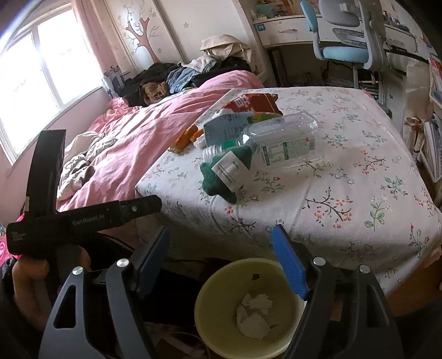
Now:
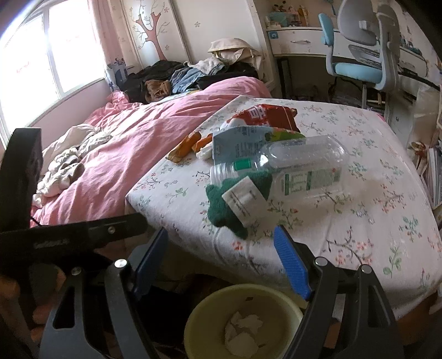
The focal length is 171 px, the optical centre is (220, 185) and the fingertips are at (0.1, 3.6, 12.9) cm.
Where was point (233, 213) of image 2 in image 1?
[221, 181]
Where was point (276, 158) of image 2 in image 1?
[254, 134]
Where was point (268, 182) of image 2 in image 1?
[248, 154]
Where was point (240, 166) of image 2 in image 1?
[226, 145]
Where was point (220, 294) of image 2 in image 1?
[226, 271]
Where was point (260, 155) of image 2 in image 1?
[242, 135]
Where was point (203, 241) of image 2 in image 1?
[202, 212]
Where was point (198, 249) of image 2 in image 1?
[199, 221]
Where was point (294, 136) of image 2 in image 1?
[272, 116]
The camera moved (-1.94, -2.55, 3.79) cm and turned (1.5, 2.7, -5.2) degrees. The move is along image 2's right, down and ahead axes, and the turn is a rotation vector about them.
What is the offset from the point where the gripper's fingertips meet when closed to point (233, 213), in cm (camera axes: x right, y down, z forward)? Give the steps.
In image 1: (221, 181)
Lens distortion: small
With the camera's turn undone = (221, 181) rotated by (-1.5, -2.7, 5.2) degrees = (213, 185)
Parallax in y = 185 − 213 = -28 px
Pixels from centre = 185 − 185 = 0 px
Depth = (focal length × move down − pixels from centre × move ahead) ÷ parallax = (171 × (-2.55) − 0 × 3.79) ÷ (-28) = (-436.05 − 0) ÷ (-28) = -436.05 ÷ (-28) = 15.6 cm
Right of the camera = (x − centre x) × depth ÷ focal length = (233 − 220) × 15.6 ÷ 171 = 1.2 cm
Down from the camera = (y − centre y) × depth ÷ focal length = (213 − 185) × 15.6 ÷ 171 = 2.6 cm
Offset = (right, down, depth) − fingertips = (1.2, 2.6, 15.6) − (0.1, 3.6, 12.9) = (1.1, -1.0, 2.7) cm
Would closing now pinch that exact spot? no
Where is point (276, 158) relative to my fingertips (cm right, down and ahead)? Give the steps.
In image 1: (254, 134)
Lens distortion: small
With the camera's turn undone = (254, 134) rotated by (-1.5, -2.7, 5.2) degrees = (250, 142)
Parallax in x = 250 − 276 = -26 px
Pixels from centre = 250 − 220 = 30 px
Depth = (focal length × move right − pixels from centre × move ahead) ÷ parallax = (171 × (-1.94) − 30 × 3.79) ÷ (-26) = (-331.74 − 113.7) ÷ (-26) = -445.44 ÷ (-26) = 17.1 cm
Right of the camera ≈ 5.8 cm
Down from the camera ≈ -2.9 cm
Offset = (right, down, depth) − fingertips = (5.8, -2.9, 17.1) − (0.1, 3.6, 12.9) = (5.7, -6.5, 4.2) cm
Would closing now pinch that exact spot? no
